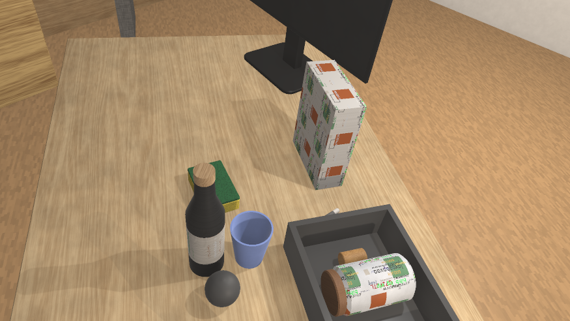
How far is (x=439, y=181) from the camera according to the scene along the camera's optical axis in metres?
2.12

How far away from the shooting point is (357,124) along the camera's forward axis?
77.5cm

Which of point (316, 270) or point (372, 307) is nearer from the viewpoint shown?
point (372, 307)

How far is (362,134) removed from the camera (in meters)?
1.03

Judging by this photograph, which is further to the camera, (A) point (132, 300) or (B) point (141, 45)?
(B) point (141, 45)

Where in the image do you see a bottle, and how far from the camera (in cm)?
(205, 224), 61.2 cm

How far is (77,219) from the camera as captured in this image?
763mm

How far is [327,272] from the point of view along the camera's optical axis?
667 mm

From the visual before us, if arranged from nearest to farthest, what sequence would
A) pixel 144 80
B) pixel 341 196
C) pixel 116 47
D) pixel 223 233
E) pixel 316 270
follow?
pixel 223 233, pixel 316 270, pixel 341 196, pixel 144 80, pixel 116 47

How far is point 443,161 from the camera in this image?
2.23 m

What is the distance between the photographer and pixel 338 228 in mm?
763

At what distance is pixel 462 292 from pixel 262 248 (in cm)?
37.0

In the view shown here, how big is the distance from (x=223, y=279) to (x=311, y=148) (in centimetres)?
34.0

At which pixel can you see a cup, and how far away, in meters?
(251, 233), 0.746 meters

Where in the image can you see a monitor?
(326, 30)

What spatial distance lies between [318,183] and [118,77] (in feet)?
1.97

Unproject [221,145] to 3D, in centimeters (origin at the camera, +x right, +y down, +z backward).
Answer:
(-14.4, -3.5, -94.6)

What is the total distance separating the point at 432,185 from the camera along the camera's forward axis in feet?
6.85

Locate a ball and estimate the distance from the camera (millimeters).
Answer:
[222,288], 643 millimeters

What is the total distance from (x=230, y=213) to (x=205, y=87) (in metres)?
0.42

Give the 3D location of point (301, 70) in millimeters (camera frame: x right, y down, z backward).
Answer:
(46, -253, -1184)
